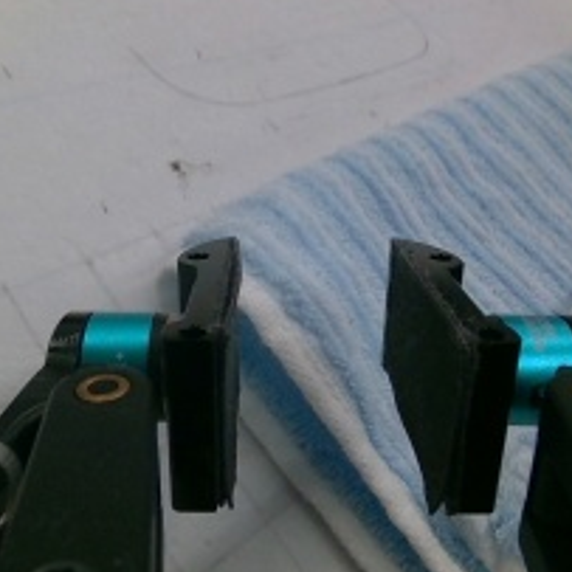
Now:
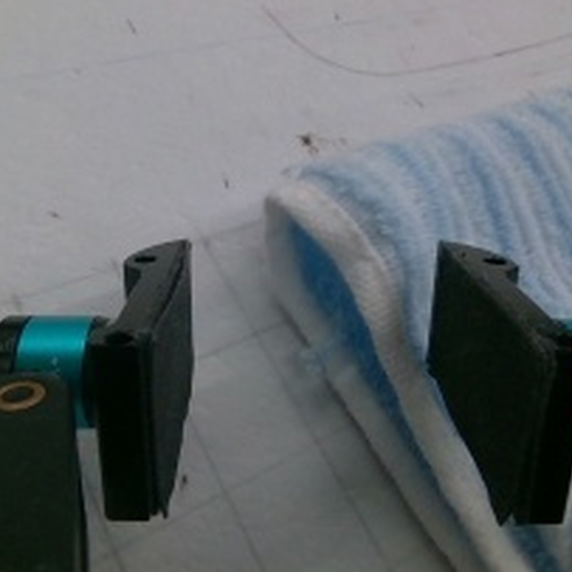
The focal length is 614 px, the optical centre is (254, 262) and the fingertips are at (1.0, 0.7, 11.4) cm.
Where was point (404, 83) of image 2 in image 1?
[261, 110]
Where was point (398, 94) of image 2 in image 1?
[256, 120]
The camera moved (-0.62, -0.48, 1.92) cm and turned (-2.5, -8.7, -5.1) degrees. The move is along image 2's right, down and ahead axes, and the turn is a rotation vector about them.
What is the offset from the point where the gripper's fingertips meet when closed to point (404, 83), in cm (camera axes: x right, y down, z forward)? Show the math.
In image 1: (261, 110)
Lens distortion: small
Without the rotation = (261, 110) rotated by (2.5, 8.7, 5.1) degrees = (371, 84)
Shift in x = 371 - 404 = -33 px
Pixels from centre = 371 - 254 = 117 px
Depth = (focal length * move right - pixels from centre * move ahead) / shift = (614 * (-0.62) - 117 * 1.92) / (-33) = (-380.68 - 224.64) / (-33) = -605.32 / (-33) = 18.3 cm
Right of the camera = (x - centre x) * depth / focal length = (404 - 254) * 18.3 / 614 = 4.5 cm
Down from the camera = (y - centre y) * depth / focal length = (83 - 262) * 18.3 / 614 = -5.3 cm
Offset = (right, down, depth) - fingertips = (4.5, -5.3, 18.3) - (1.0, 0.7, 11.4) = (3.5, -6.0, 6.9) cm
Is that point where the fingertips would close? no
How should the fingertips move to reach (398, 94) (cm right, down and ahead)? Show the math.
In image 1: (256, 120)
Lens distortion: small
Without the rotation = (256, 120) rotated by (2.5, 8.7, 5.1) degrees = (365, 94)
Shift in x = 365 - 398 = -33 px
Pixels from centre = 365 - 254 = 111 px
Depth = (focal length * move right - pixels from centre * move ahead) / shift = (614 * (-0.62) - 111 * 1.92) / (-33) = (-380.68 - 213.12) / (-33) = -593.8 / (-33) = 18.0 cm
Right of the camera = (x - centre x) * depth / focal length = (398 - 254) * 18.0 / 614 = 4.2 cm
Down from the camera = (y - centre y) * depth / focal length = (94 - 262) * 18.0 / 614 = -4.9 cm
Offset = (right, down, depth) - fingertips = (4.2, -4.9, 18.0) - (1.0, 0.7, 11.4) = (3.2, -5.6, 6.6) cm
Is that point where the fingertips would close? no
